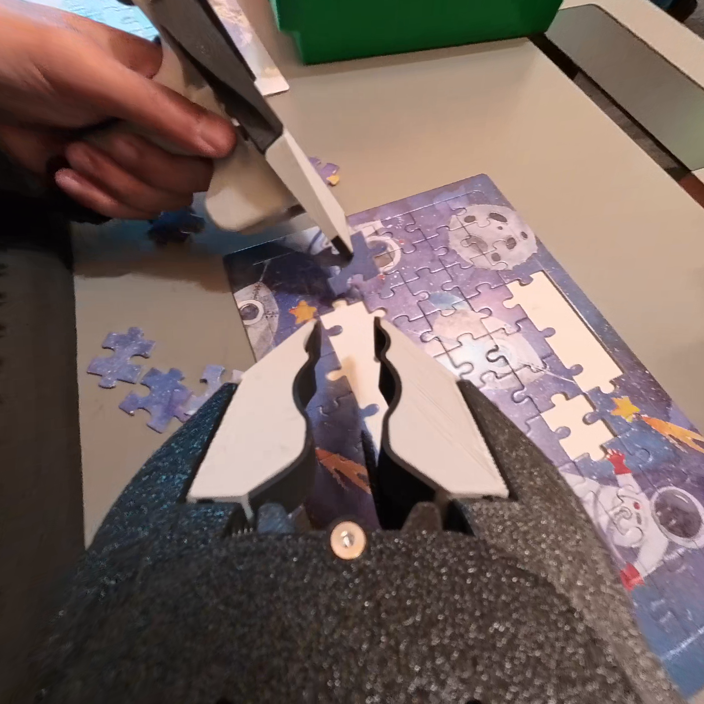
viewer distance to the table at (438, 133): 25.6 cm
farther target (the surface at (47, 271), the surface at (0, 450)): the surface at (47, 271)
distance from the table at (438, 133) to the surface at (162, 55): 20.5 cm
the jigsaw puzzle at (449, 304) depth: 19.5 cm
